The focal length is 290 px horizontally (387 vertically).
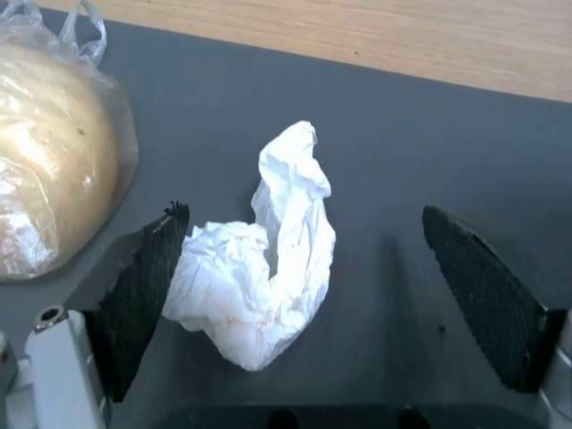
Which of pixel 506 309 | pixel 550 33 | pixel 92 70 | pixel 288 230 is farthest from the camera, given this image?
pixel 550 33

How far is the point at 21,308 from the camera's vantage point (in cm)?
11.3

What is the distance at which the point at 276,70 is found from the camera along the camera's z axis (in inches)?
8.27

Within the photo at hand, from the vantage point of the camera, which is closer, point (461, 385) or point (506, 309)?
point (506, 309)

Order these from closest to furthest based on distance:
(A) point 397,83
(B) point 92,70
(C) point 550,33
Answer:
(B) point 92,70, (A) point 397,83, (C) point 550,33

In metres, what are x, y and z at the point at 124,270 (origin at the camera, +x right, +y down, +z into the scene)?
(-0.046, 0.012, 0.082)

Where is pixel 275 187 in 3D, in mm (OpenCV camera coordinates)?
(-5, -8, 120)

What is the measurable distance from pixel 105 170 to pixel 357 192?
124 millimetres

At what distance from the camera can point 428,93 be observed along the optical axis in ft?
0.704

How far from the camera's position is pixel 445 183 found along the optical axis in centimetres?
16.9

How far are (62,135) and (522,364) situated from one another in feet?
0.543

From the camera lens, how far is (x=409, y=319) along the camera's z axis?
125 mm

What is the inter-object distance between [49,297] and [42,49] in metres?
0.079

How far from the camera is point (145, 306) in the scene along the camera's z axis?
9.1 centimetres

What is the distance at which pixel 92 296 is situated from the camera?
7.4cm

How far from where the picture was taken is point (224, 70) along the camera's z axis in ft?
0.684

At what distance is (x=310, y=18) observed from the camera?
25.7cm

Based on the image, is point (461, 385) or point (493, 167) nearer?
point (461, 385)

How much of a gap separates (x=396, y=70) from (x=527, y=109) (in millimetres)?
100

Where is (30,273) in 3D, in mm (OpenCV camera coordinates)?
(-98, 18, 110)

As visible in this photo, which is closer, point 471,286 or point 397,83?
point 471,286

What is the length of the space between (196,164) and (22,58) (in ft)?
0.250

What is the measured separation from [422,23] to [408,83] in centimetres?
9.0
